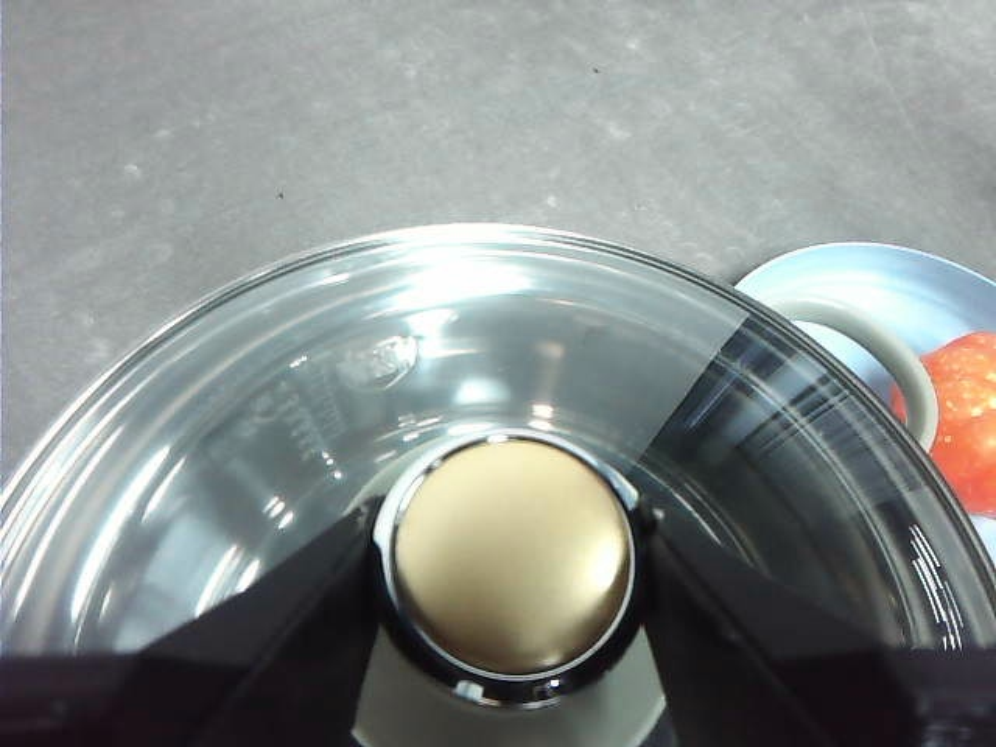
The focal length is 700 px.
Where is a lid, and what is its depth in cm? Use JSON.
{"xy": [274, 408], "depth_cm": 21.9}
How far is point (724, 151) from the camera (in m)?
0.452
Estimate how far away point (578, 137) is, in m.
0.452
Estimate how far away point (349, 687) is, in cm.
10.3
